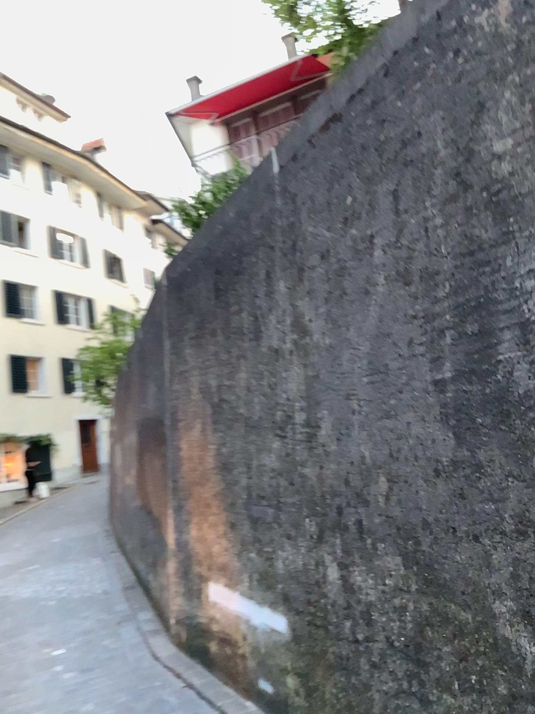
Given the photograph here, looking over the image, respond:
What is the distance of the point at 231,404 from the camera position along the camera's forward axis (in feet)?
11.3

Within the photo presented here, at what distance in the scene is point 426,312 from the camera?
7.05ft

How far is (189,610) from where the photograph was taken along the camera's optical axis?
3836 mm

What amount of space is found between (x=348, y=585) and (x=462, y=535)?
664 millimetres

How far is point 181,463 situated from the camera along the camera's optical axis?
4.06 m

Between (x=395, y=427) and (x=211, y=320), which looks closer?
(x=395, y=427)

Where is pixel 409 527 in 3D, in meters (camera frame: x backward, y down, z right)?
(-2.15, 0.64, 0.51)

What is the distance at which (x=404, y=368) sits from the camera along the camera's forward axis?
223 cm

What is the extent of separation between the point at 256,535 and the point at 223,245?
1.71m

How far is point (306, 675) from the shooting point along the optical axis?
263cm

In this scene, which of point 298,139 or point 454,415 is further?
point 298,139

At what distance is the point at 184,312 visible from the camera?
4.24m

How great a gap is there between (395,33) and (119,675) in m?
3.87

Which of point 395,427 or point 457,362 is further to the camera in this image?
point 395,427

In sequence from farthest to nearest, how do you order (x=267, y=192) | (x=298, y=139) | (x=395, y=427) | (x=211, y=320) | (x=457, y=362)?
(x=211, y=320) > (x=267, y=192) > (x=298, y=139) > (x=395, y=427) > (x=457, y=362)

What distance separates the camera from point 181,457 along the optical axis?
4.06 meters

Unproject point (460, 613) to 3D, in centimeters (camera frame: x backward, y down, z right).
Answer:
(-193, 85, 62)

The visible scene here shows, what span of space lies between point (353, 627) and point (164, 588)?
238 cm

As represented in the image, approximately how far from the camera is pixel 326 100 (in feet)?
8.93

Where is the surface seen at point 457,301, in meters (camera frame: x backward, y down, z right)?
(-2.03, -0.16, 0.65)

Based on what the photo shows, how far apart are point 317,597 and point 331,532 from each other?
0.31 m

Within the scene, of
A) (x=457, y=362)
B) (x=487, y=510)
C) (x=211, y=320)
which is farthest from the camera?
(x=211, y=320)

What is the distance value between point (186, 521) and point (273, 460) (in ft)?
4.06
